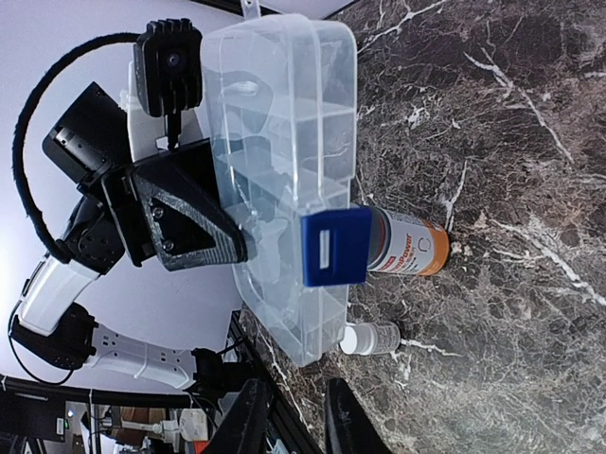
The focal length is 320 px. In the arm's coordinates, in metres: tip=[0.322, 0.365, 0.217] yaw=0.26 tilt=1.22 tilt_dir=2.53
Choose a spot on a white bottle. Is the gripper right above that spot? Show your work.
White bottle: pixel (377, 338)
Spot straight below the gripper: (534, 342)
Gap right in the picture ≈ -0.145 m
Gap up in the picture ≈ 0.019 m
Picture right, in the arm's axes = (cos(yaw), sin(yaw)) = (cos(0.26), sin(0.26)) = (0.966, 0.257)
Picture up, in the arm's axes = (-sin(yaw), cos(yaw)) = (-0.257, 0.966)
Move = gap right × picture right + gap up × picture up = -0.145 × (0.966, 0.257) + 0.019 × (-0.257, 0.966) = (-0.145, -0.019) m
Target = tip + move = (0.322, 0.365) + (-0.145, -0.019) = (0.177, 0.346) m
Distance to move = √((-0.145)² + (-0.019)²) = 0.146 m
Lined up (within 0.02 m)? 0.146 ≥ 0.02, so no
